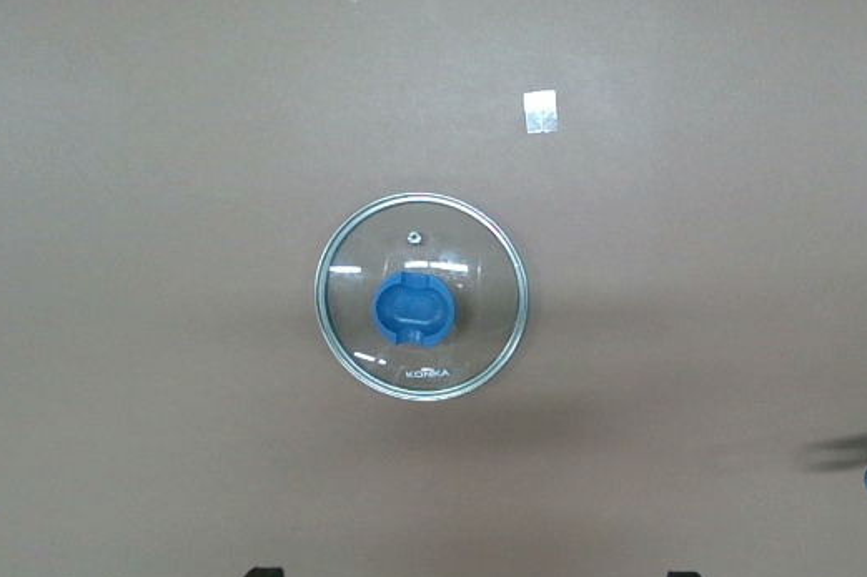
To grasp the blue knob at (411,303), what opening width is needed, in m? 0.061 m.
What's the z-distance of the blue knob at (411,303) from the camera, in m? 0.473 m.
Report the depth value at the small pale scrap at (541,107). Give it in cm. 49.8 cm.
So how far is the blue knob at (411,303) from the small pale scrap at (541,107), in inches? 7.2 in.
